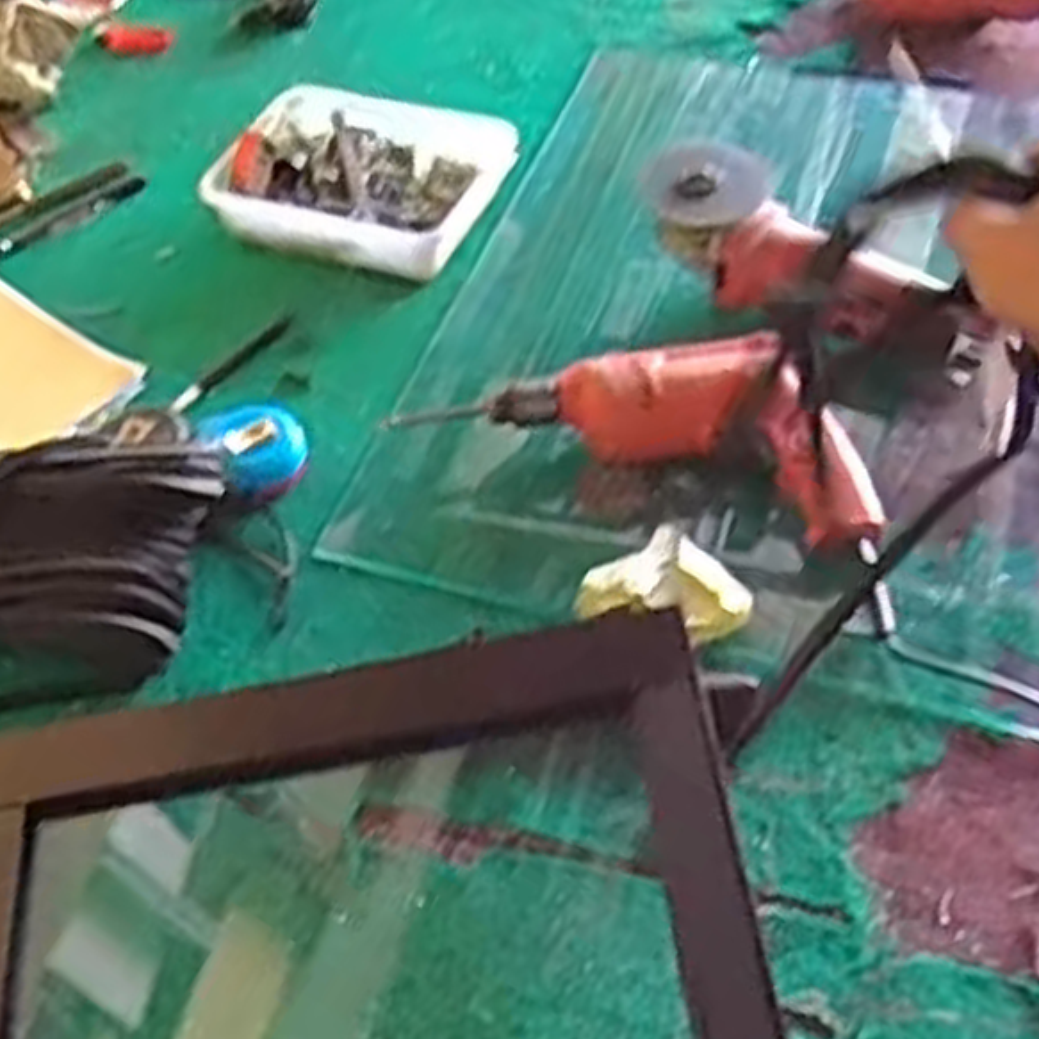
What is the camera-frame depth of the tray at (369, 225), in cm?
116.2
